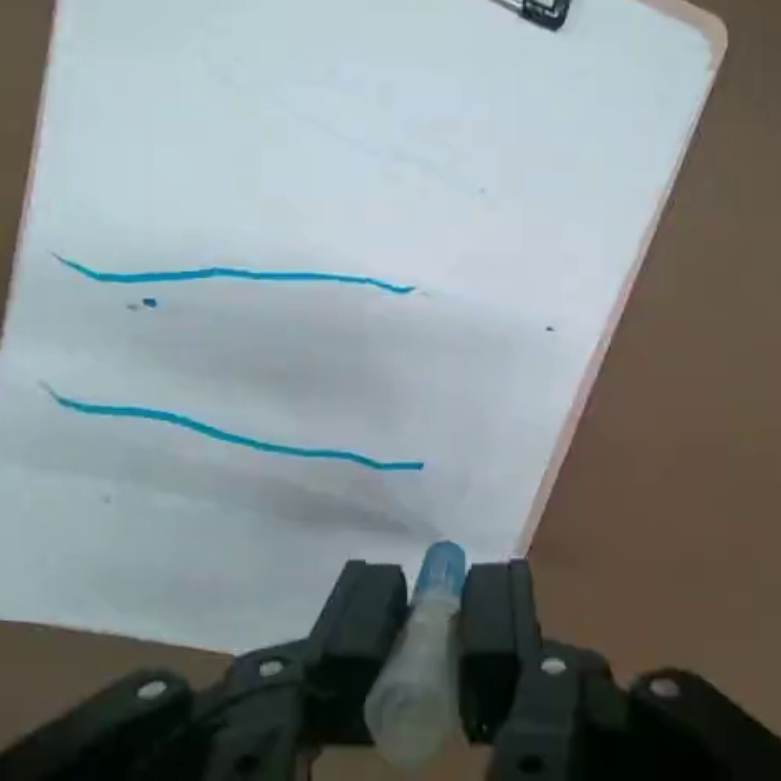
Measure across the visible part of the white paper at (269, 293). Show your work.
Actual span ≈ 22.2 cm
Endpoints: (16, 249), (604, 353)
Span in pixels = √((604 − 16)² + (353 − 249)²) = 597 px
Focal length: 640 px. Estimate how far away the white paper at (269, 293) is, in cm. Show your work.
Distance from the camera = focal length × actual span ÷ span in pixels = 640 × 22.2 ÷ 597 = 23.8 cm
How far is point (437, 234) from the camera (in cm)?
24.3
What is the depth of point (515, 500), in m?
0.28
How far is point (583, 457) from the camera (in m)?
0.28
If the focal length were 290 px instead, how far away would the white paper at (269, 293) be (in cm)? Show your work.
Distance from the camera = focal length × actual span ÷ span in pixels = 290 × 22.2 ÷ 597 = 10.8 cm
